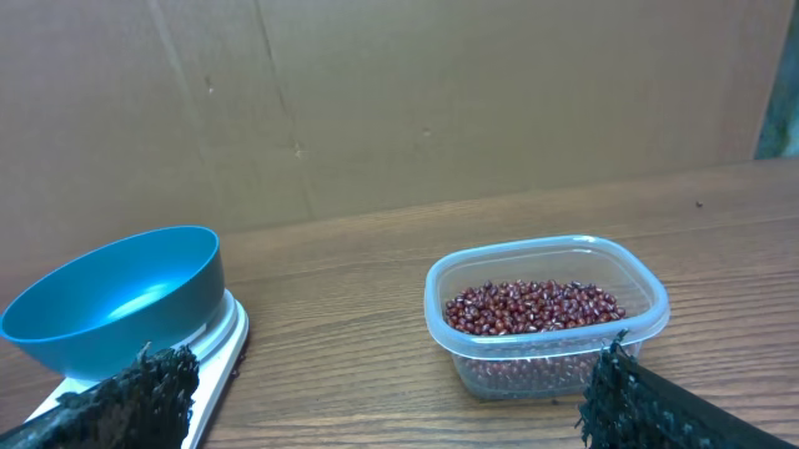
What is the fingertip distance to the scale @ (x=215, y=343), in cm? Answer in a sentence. I estimate 30.9cm.
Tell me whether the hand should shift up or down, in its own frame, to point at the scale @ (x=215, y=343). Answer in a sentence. Shift down.
